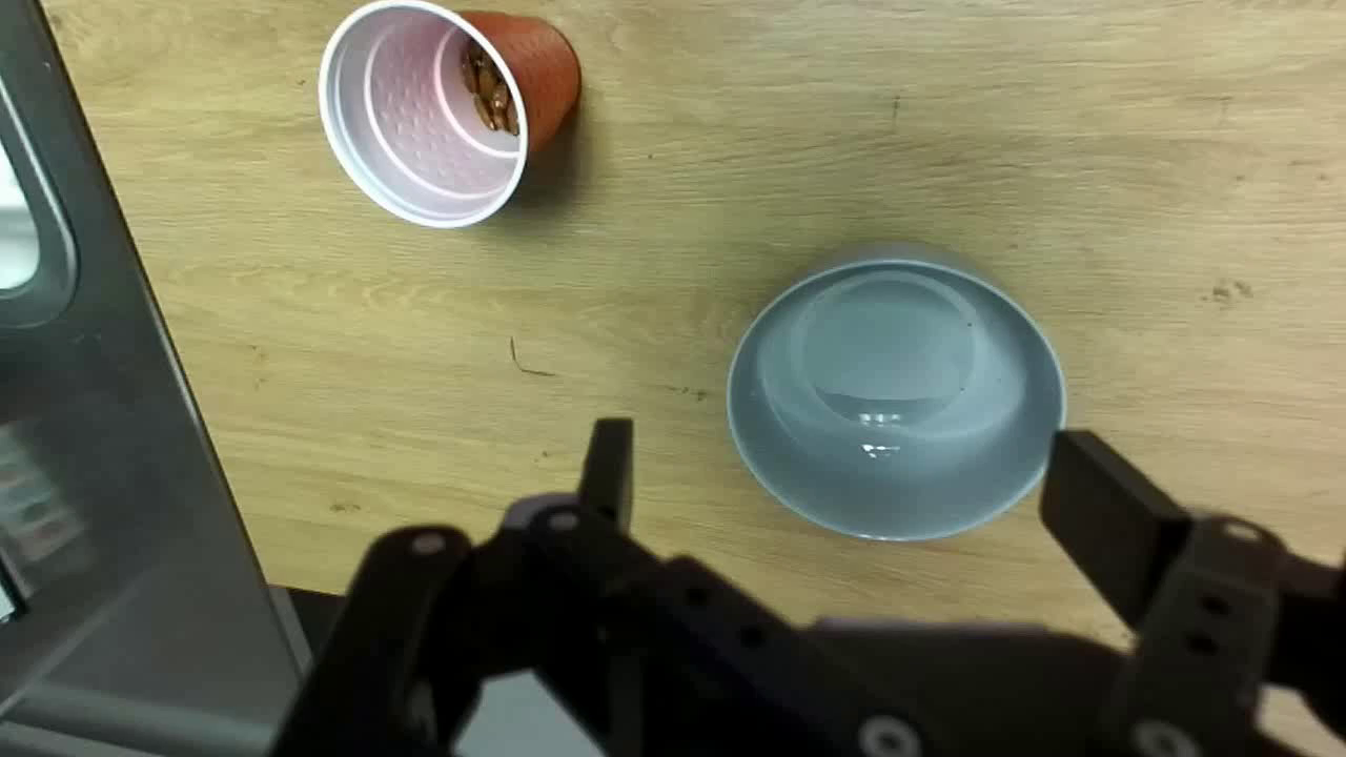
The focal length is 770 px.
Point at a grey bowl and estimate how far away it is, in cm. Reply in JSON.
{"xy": [895, 392], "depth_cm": 47.8}
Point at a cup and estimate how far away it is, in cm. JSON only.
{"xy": [436, 166], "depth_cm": 39.6}
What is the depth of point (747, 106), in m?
0.413
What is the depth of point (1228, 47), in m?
0.356
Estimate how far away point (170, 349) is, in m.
0.614
